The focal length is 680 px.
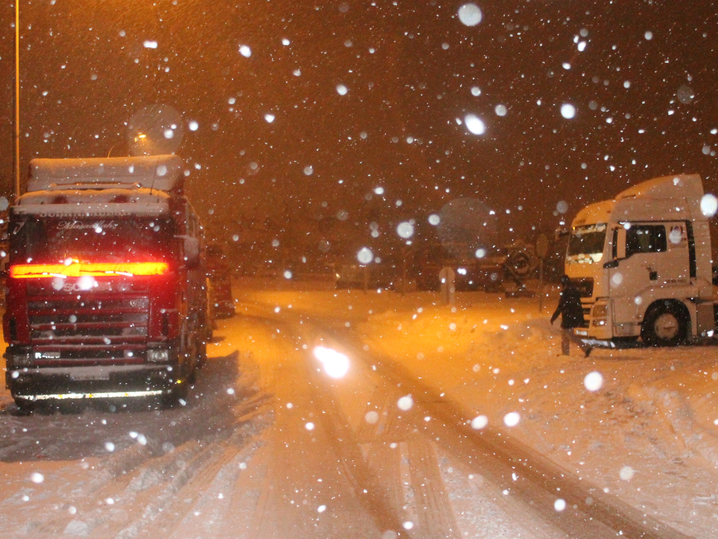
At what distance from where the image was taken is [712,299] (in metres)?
15.9

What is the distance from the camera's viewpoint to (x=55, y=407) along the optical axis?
11.0m

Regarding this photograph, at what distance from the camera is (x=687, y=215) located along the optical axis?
15.9 meters

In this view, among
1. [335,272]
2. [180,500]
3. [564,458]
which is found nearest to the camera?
[180,500]

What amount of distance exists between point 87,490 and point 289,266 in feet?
206

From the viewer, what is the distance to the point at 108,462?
7.25 meters

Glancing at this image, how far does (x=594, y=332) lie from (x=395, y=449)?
899cm

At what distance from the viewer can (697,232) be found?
1586cm

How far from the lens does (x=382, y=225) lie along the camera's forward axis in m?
64.1

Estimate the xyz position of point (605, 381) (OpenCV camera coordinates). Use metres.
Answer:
(4.03, 1.83, 11.20)

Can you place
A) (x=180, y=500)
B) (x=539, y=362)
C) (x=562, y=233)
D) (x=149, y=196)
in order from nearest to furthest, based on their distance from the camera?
1. (x=180, y=500)
2. (x=149, y=196)
3. (x=539, y=362)
4. (x=562, y=233)

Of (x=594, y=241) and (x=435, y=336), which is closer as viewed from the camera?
(x=594, y=241)

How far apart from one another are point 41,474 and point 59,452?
3.53ft

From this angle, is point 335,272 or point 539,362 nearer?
point 539,362

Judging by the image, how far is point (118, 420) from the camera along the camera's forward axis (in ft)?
32.4

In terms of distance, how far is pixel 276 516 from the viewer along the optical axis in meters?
5.77

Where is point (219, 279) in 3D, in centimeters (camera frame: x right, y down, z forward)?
(-588, 41, 2860)

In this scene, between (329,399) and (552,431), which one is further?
(329,399)

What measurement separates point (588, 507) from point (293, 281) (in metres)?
54.3

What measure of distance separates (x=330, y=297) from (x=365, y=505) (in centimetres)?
3436

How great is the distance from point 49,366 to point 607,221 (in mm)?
12085

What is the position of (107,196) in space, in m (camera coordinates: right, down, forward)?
(-3.91, -1.13, 10.46)

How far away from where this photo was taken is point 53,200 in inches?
406
